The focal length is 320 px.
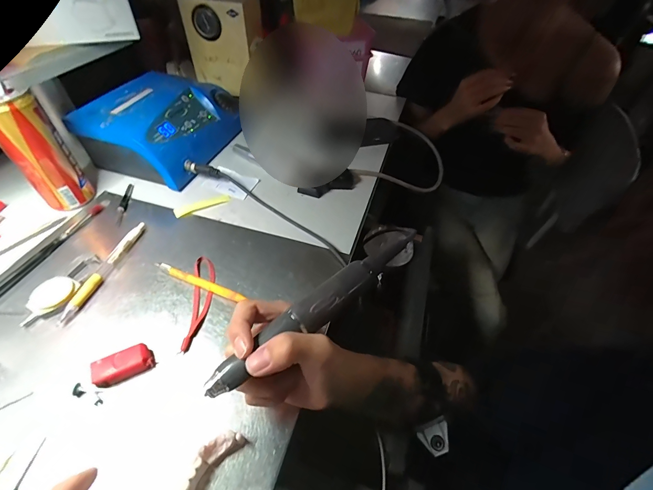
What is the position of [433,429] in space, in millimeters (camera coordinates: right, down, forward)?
(94, 161, 279)

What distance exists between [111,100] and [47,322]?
1.109 feet

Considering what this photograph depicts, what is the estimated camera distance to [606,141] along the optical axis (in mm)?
828

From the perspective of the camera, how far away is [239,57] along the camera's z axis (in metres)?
0.61

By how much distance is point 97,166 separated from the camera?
48.7 centimetres

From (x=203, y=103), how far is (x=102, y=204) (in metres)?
0.22

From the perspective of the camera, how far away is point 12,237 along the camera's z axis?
387 millimetres

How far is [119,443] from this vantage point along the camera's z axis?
0.24 m

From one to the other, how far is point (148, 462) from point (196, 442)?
0.03 metres

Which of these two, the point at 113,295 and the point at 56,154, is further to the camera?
the point at 56,154

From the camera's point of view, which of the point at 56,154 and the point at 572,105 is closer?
the point at 56,154

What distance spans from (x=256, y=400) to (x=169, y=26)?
0.74 meters

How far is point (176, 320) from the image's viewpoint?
0.32m

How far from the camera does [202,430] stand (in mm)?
260

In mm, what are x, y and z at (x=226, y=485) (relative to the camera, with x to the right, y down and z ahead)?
(-74, 177, 235)

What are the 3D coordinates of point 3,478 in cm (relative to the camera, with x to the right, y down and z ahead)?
(-23.3, 16.8, 23.0)

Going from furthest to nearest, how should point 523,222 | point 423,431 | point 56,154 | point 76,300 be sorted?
point 523,222 > point 56,154 > point 76,300 > point 423,431

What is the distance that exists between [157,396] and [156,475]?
58 millimetres

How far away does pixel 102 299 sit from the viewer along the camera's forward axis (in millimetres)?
334

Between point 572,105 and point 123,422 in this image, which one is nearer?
point 123,422

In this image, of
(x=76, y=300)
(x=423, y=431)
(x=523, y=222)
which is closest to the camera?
(x=423, y=431)

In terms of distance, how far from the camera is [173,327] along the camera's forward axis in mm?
314

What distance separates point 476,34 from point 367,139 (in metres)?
0.30
